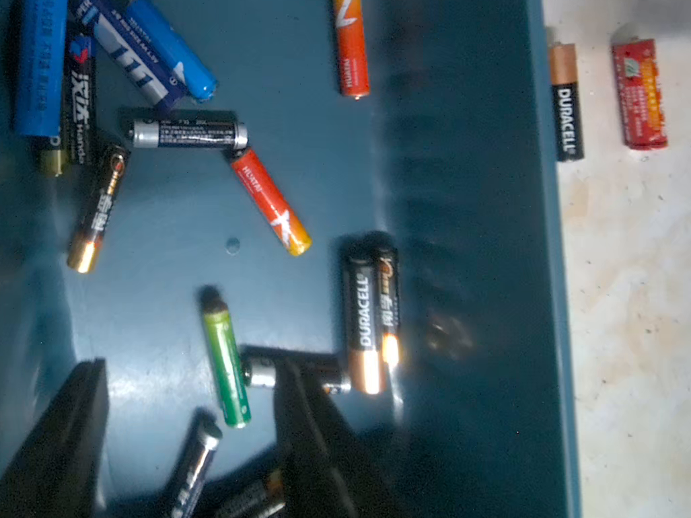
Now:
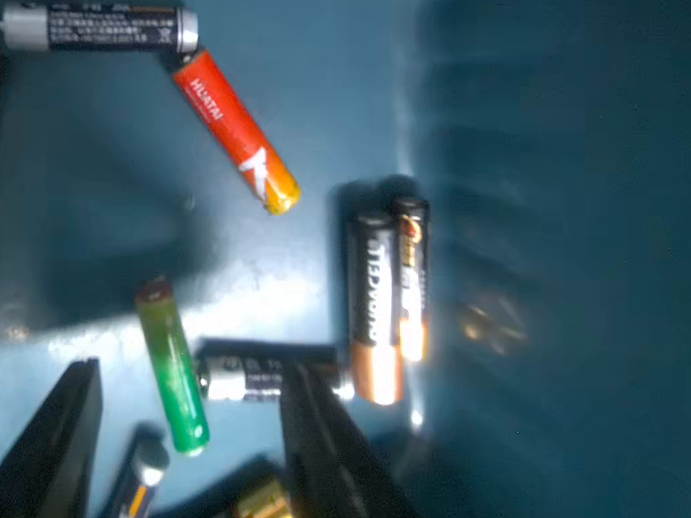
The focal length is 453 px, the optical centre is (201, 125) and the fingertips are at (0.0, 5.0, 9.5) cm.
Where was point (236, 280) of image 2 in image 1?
[268, 301]
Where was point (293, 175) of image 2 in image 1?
[306, 229]
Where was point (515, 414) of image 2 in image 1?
[465, 407]
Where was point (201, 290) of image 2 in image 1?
[246, 308]
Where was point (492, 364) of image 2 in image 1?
[448, 368]
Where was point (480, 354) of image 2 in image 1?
[439, 361]
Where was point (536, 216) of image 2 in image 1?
[469, 260]
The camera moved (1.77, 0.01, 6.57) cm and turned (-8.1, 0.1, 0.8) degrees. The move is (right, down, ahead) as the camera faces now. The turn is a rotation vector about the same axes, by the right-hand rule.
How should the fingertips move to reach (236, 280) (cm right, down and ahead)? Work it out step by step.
Same point in image 1: (268, 301)
Lens distortion: small, but non-square pixels can throw off triangulation
Depth ≈ 12.4 cm
Right of the camera ≈ 1.0 cm
Down from the camera ≈ 4.0 cm
From the fingertips = (right, down, depth) − fingertips = (1.0, 4.0, 12.4) − (0.0, 5.0, 9.5) = (1.0, -1.0, 2.9) cm
Between the fingers? no
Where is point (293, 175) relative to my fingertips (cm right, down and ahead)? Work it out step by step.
Same point in image 1: (306, 229)
Lens distortion: small, but non-square pixels can throw off triangulation
Depth ≈ 12.3 cm
Right of the camera = (x − centre x) × depth ÷ focal length = (293 − 201) × 12.3 ÷ 453 = 2.5 cm
Down from the camera = (y − centre y) × depth ÷ focal length = (175 − 125) × 12.3 ÷ 453 = 1.4 cm
From the fingertips = (right, down, depth) − fingertips = (2.5, 1.4, 12.3) − (0.0, 5.0, 9.5) = (2.5, -3.6, 2.8) cm
Between the fingers? no
